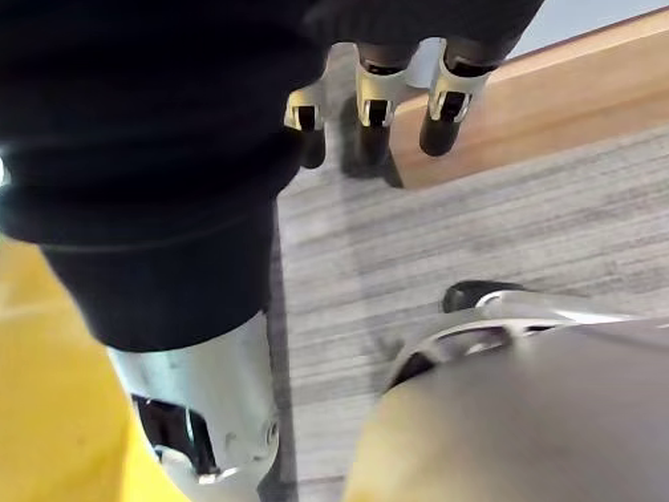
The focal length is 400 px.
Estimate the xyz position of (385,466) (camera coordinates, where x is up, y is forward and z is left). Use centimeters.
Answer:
(-7.3, 13.8, -1.7)

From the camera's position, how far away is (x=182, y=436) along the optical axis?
0.264 feet

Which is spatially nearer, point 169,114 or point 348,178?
point 169,114

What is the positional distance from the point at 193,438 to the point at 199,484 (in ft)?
0.064

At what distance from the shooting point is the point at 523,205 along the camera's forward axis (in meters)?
0.597

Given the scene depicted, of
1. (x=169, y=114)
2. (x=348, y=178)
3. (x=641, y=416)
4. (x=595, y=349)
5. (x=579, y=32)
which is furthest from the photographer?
(x=348, y=178)

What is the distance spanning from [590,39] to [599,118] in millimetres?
143

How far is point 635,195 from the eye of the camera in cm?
55.4

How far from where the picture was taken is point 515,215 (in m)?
0.595

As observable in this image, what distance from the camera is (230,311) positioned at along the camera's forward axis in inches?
2.52

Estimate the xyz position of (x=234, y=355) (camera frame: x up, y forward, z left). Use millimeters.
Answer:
(-18, 69, 17)

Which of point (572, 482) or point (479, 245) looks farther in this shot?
point (479, 245)

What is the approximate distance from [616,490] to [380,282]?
517 mm

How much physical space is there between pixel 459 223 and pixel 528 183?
0.114 meters

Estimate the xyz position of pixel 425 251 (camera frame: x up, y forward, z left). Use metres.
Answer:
(-0.001, 0.620, -0.138)

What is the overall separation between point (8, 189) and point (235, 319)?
3.5 cm

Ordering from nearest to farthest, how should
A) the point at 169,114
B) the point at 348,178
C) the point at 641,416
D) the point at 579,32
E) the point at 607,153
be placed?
the point at 169,114 → the point at 641,416 → the point at 579,32 → the point at 607,153 → the point at 348,178

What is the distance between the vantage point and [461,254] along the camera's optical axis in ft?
1.966

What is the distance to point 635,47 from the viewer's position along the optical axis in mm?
488

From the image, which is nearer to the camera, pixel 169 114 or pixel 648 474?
pixel 169 114

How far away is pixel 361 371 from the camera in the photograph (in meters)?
0.585

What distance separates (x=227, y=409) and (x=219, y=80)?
0.199 ft

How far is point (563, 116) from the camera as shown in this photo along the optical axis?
58.2 cm
